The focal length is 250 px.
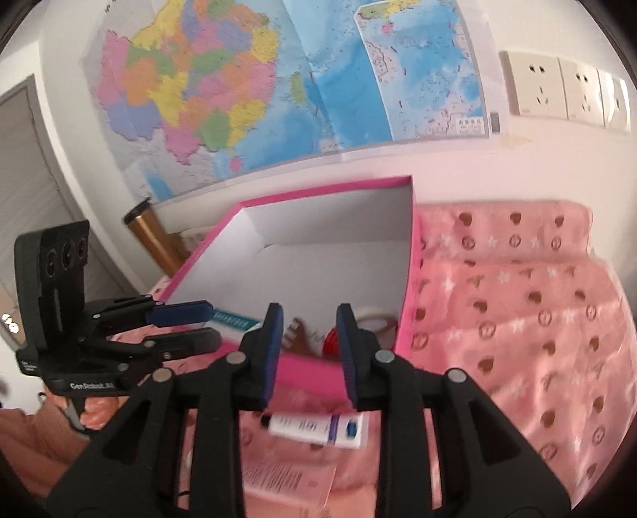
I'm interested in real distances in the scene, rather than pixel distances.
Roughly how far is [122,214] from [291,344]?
962 mm

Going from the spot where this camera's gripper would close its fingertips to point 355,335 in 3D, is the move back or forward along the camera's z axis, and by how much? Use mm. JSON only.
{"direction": "back", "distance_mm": 38}

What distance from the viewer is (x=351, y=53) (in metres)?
0.225

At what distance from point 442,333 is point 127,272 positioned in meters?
1.600

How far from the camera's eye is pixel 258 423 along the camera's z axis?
0.694 ft

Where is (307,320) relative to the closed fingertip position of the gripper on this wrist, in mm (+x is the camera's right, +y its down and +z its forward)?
(-3, 52, 172)

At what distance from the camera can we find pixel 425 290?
0.900ft

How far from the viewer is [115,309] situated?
0.164 meters

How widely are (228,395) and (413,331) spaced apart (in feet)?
0.756

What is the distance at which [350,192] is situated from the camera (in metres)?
0.322

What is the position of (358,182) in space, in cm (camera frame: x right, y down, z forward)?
(6.5, -8.8, 30.7)

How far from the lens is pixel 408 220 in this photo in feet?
1.032

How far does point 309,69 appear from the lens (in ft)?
0.843

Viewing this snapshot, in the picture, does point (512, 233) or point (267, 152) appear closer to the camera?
point (512, 233)

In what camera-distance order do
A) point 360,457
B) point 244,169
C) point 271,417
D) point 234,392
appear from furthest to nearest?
point 244,169
point 271,417
point 360,457
point 234,392

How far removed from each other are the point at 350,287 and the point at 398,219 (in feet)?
0.375

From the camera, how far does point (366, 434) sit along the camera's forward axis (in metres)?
0.172

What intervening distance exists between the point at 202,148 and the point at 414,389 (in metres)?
0.489

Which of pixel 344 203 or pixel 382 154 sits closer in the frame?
pixel 382 154

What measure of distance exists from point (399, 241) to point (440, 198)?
0.089m

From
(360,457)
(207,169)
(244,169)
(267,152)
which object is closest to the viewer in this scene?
(360,457)

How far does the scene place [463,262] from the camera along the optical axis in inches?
11.14

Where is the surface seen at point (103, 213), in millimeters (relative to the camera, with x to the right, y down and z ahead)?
(-1062, -189, 927)

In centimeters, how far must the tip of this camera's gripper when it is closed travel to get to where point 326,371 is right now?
4.9

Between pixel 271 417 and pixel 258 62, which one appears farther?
pixel 258 62

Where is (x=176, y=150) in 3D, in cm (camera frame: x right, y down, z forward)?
(-28.9, -21.5, 44.6)

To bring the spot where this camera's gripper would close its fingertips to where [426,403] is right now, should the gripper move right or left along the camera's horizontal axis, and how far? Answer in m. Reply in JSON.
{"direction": "right", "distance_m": 0.036}
